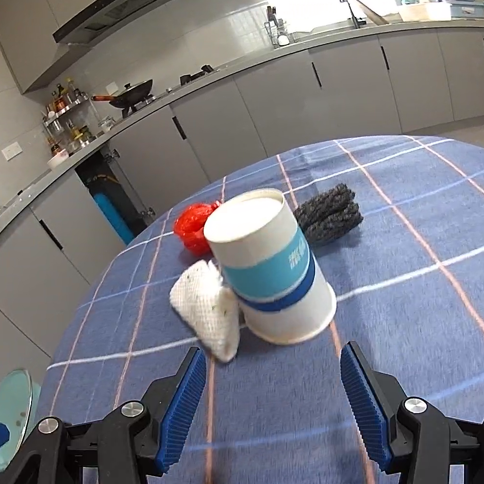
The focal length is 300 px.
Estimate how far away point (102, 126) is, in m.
1.530
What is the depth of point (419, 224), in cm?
23.4
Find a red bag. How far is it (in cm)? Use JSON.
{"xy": [189, 227], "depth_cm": 30.4}
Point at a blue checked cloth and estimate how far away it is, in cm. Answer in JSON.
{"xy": [477, 284], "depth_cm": 16.9}
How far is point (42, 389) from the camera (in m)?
0.246
